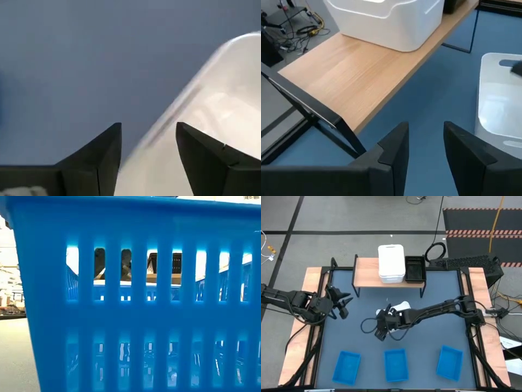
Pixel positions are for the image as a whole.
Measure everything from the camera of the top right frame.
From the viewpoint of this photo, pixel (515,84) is 37 centimeters away.
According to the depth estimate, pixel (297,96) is 23 centimeters from the camera.
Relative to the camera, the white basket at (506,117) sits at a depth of 33 centimeters.
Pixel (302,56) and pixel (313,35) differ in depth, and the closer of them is pixel (302,56).
